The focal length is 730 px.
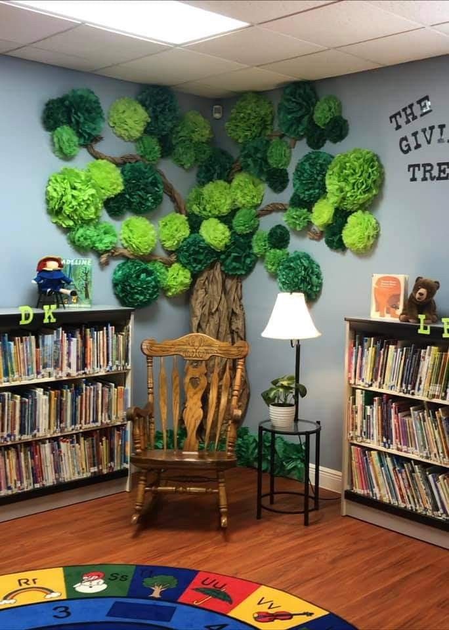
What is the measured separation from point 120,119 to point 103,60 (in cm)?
51

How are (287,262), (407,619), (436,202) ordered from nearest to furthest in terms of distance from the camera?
1. (407,619)
2. (436,202)
3. (287,262)

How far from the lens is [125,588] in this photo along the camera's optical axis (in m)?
3.25

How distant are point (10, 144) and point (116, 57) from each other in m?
0.79

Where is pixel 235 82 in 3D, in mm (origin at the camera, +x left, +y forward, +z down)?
(-73, 4652, -1481)

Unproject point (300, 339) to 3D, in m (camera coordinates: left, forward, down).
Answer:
(-0.46, 4.44, 0.15)

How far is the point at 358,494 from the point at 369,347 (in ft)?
2.73

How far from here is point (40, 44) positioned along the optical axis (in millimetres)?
3898

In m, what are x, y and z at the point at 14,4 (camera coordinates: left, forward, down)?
(0.94, 3.27, -1.39)

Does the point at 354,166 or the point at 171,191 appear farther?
the point at 171,191

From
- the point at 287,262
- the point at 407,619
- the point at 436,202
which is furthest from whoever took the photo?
the point at 287,262

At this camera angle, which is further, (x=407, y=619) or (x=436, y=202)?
(x=436, y=202)

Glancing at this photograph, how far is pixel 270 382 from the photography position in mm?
5086

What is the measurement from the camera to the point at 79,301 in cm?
447

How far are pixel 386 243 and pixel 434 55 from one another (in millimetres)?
1058

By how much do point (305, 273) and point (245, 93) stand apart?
134cm

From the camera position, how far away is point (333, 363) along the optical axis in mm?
4648

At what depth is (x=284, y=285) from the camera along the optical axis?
15.6 ft

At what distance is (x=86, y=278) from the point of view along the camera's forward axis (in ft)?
14.8

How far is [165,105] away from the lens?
480 centimetres

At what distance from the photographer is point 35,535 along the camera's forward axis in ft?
12.6

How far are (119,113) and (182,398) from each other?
204 centimetres

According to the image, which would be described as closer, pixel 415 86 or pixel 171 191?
pixel 415 86
